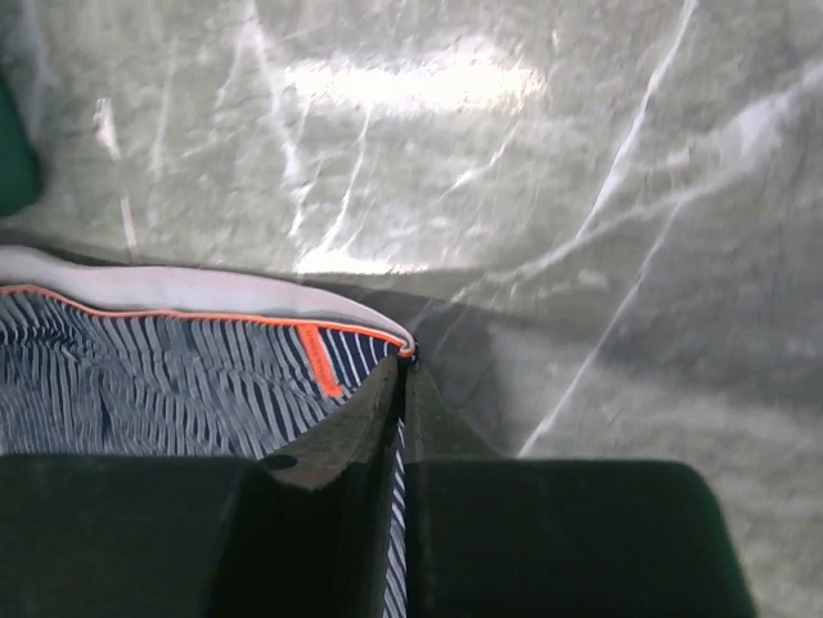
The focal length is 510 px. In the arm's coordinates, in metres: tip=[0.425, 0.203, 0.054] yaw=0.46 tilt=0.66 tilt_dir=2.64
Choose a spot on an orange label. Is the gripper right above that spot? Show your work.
Orange label: pixel (310, 334)
Going straight down, the gripper lands at: (447, 327)
Gap right in the image ≈ -0.056 m
Gap up in the image ≈ -0.009 m
Image right, in the arm's axes = (cos(yaw), sin(yaw)) = (cos(0.46), sin(0.46)) = (0.896, 0.444)
Image up, in the arm's axes = (-sin(yaw), cos(yaw)) = (-0.444, 0.896)
Move = gap right × image right + gap up × image up = -0.056 × (0.896, 0.444) + (-0.009) × (-0.444, 0.896) = (-0.046, -0.033) m
Goal = tip + move = (0.425, 0.203) + (-0.046, -0.033) = (0.379, 0.170) m
Distance to move = √((-0.046)² + (-0.033)²) = 0.057 m
Lined up (within 0.02 m)? 0.057 ≥ 0.02, so no
